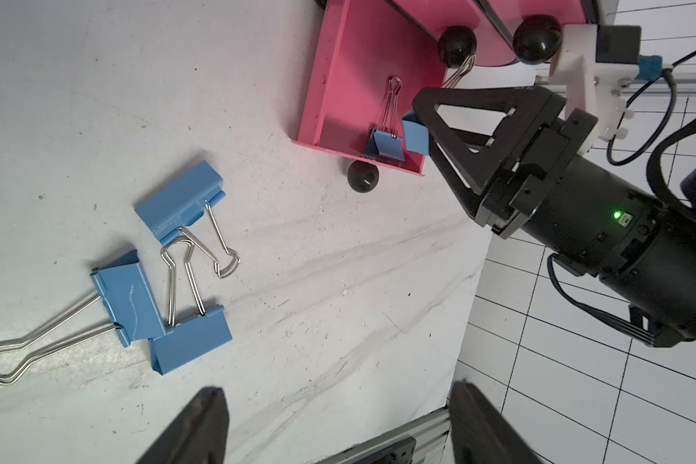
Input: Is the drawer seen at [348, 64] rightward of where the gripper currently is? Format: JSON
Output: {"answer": true}
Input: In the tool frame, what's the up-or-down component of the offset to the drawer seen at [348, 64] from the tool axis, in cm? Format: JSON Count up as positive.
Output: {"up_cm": 4.5}
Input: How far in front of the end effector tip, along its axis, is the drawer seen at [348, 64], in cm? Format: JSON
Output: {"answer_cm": 27.5}
